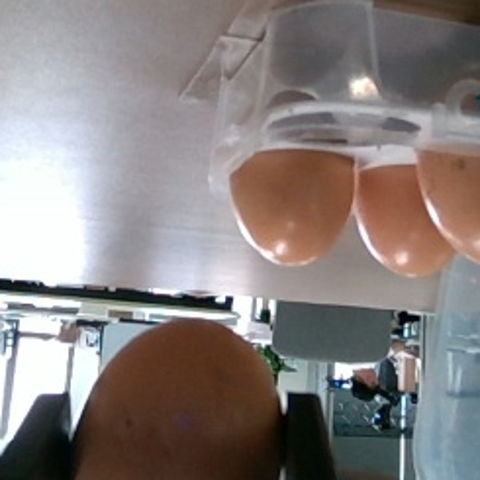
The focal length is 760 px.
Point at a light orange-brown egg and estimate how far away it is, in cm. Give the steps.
Position in the image: (402, 234)
Endpoints: (372, 167), (422, 276)
Span in pixels = √((422 - 372)² + (276 - 167)²) = 120 px
True span ≈ 4.2 cm
Distance = focal length × true span / span in pixels = 760 × 4.2 / 120 = 26.6 cm
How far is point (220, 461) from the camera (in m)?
0.142
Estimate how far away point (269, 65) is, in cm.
20.4
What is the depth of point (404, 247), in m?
0.249
